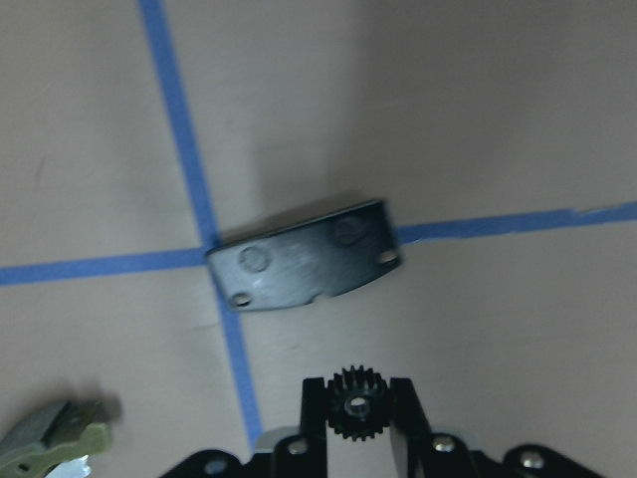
### How wide do my fingers need to spread to hold the small black toothed bearing gear? Use m.
0.019m

